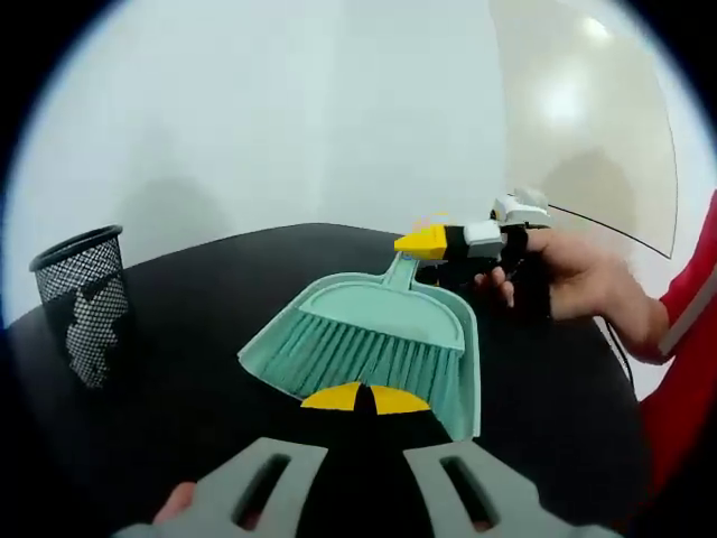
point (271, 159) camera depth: 0.515 metres
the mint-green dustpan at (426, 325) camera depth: 0.144 metres
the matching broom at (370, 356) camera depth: 0.133 metres
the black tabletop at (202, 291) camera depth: 0.218 metres
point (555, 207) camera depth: 0.392 metres
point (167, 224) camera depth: 0.333 metres
